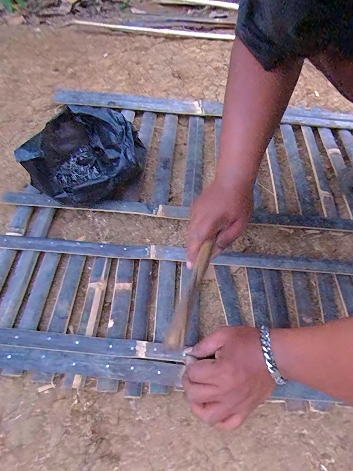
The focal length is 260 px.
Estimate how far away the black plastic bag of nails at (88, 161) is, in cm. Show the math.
Edges: (41, 193), (125, 117)
Real size ≈ 21.1 cm
Size in pixels = √((125 - 41)² + (193 - 117)²) = 113 px
Distance from the camera = focal length × real size / size in pixels = 260 × 21.1 / 113 = 48.5 cm
